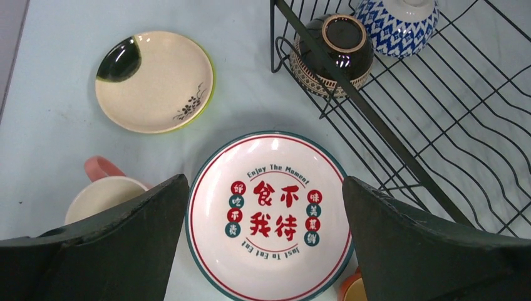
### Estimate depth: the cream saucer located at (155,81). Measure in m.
About 0.373 m.

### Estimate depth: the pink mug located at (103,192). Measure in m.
About 0.261 m.

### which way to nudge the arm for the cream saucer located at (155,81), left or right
Left, that's it.

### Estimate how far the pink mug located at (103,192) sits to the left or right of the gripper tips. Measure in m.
It's 0.158 m left.

